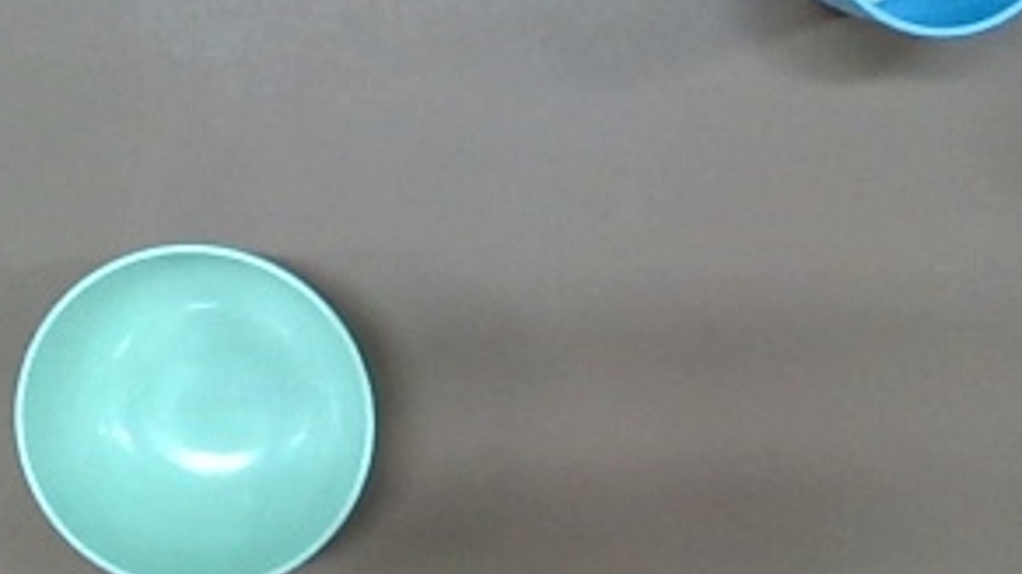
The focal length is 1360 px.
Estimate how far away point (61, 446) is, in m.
0.534
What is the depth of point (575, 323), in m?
0.559
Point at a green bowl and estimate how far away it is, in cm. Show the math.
Position in the image: (190, 393)
Opposite edges: (15, 420), (372, 420)
Span in the image = 372 - 15 = 357 px
Physical span ~ 13.9 cm
Distance from the camera = focal length * physical span / span in the image = 1360 * 13.9 / 357 = 53.0 cm
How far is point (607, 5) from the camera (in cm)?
54.2
